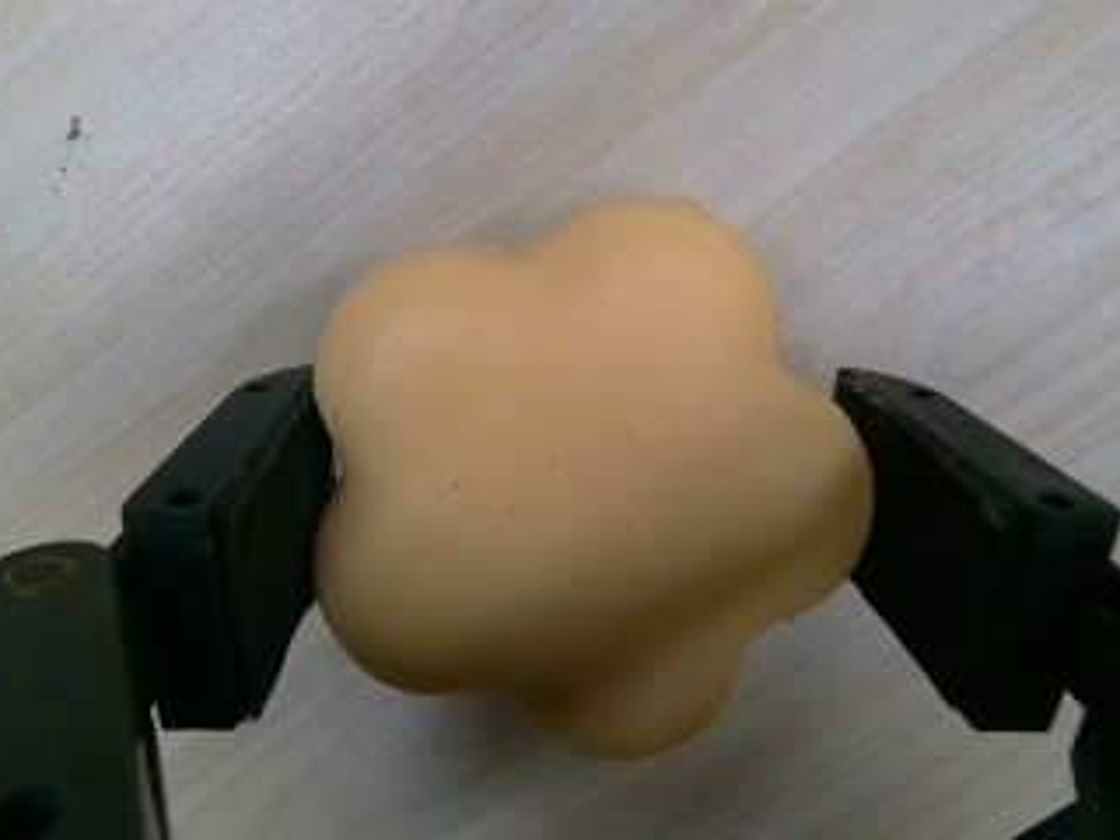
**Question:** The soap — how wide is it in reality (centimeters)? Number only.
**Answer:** 6.1

